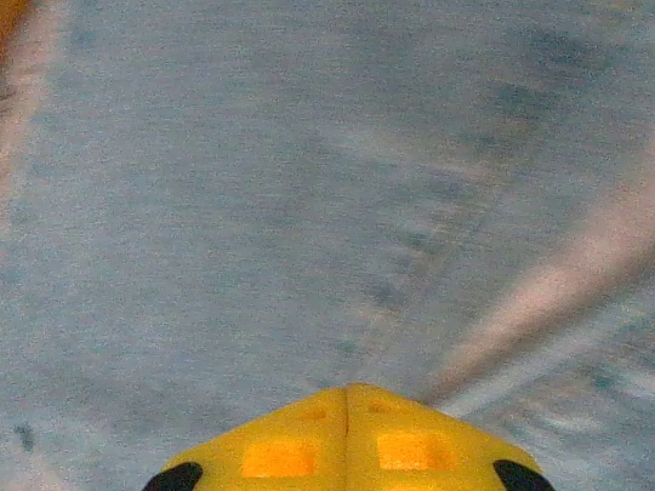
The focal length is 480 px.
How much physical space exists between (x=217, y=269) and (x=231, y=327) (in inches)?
0.98

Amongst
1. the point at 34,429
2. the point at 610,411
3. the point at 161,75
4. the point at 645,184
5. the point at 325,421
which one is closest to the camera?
the point at 325,421

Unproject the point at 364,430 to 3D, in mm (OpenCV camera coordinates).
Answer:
(6, 28, 73)

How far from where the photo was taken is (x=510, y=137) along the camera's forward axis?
122 mm

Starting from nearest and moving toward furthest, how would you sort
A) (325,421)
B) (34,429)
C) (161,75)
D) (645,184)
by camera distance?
1. (325,421)
2. (645,184)
3. (161,75)
4. (34,429)

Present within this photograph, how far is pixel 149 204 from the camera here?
0.190 meters

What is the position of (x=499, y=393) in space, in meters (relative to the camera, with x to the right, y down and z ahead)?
(0.054, 0.046, 0.148)

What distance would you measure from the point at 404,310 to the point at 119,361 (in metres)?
0.153

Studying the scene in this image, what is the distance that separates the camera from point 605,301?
125mm

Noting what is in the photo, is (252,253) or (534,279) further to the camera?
(252,253)

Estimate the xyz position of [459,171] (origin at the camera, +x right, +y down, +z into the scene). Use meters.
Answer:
(0.037, -0.021, 0.131)

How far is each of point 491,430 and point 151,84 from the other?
0.550 feet

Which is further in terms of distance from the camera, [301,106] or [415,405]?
[301,106]

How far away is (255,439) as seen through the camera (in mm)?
72

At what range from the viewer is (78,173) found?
0.670ft

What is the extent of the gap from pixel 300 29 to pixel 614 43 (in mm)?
84

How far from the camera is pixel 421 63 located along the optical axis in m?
0.126

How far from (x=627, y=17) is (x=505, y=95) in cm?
3.1

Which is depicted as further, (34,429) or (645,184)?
(34,429)

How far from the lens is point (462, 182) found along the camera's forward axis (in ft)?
0.432

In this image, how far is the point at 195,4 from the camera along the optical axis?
0.499 ft

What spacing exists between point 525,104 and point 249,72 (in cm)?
8.5

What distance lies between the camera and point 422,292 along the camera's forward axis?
0.488ft
